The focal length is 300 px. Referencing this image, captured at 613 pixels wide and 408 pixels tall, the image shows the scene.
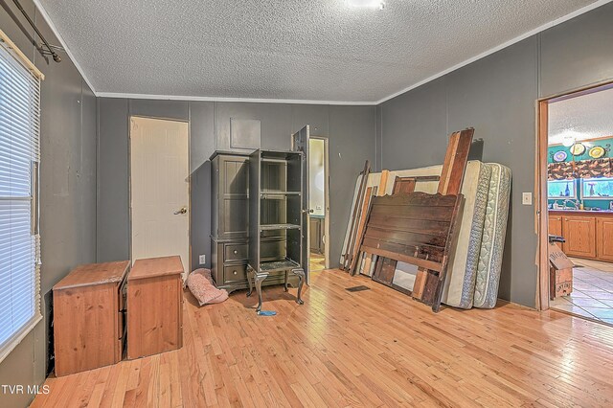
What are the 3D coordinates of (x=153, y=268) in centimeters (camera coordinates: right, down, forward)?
(-124, 52, 240)

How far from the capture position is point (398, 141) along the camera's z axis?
4.64 m

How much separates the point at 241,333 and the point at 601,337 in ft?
9.87

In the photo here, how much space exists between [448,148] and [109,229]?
437cm

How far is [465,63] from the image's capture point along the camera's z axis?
357 cm

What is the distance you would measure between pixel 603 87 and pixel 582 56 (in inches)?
13.3

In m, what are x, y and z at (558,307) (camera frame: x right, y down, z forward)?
(2.66, 1.09, 3.12)

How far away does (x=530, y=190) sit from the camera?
9.95 ft

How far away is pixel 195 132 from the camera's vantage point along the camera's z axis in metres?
4.18

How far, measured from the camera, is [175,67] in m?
3.32

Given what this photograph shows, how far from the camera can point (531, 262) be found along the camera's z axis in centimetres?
304

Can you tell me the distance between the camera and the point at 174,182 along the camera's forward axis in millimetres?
4051

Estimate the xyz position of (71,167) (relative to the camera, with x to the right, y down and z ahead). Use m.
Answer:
(-2.14, -0.34, 2.70)

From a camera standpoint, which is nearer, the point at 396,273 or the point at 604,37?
the point at 604,37

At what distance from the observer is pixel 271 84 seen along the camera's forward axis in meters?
3.93

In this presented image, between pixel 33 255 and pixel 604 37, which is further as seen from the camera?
pixel 604 37

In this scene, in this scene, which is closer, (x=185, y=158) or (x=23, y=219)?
(x=23, y=219)

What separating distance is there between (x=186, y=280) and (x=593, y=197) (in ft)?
26.5

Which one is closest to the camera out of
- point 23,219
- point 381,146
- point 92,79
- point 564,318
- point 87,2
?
point 23,219

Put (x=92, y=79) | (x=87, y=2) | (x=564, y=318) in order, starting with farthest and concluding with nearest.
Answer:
1. (x=92, y=79)
2. (x=564, y=318)
3. (x=87, y=2)

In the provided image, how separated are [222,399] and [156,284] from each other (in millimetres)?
997

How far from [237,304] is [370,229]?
211 centimetres

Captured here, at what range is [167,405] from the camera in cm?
169
